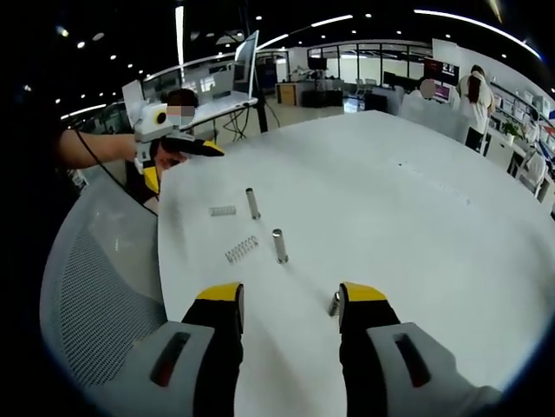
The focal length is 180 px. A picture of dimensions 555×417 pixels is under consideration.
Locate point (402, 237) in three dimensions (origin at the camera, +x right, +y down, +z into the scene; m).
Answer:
(0.188, 0.050, 0.248)

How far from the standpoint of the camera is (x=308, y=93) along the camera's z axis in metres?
4.351

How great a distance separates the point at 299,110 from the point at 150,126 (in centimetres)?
461.3

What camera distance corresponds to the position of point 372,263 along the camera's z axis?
0.738ft

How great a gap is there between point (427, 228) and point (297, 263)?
235 millimetres

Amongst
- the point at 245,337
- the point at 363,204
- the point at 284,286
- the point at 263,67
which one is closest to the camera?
the point at 245,337

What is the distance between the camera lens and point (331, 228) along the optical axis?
28.4cm

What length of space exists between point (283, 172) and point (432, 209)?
346 millimetres

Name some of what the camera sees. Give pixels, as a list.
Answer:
- coiled wire spring (221,210)
- grey mesh chair (92,279)

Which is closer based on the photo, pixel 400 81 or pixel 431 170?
pixel 431 170

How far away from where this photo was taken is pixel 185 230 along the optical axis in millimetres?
310

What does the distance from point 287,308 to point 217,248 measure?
146mm

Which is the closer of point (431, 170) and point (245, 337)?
point (245, 337)

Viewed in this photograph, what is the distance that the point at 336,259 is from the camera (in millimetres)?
240

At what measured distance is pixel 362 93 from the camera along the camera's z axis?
165.27 inches

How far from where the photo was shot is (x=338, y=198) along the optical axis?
1.107ft

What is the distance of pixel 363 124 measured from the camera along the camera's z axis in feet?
2.307

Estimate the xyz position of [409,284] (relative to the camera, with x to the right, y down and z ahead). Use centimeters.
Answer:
(16.6, 10.4, 18.8)
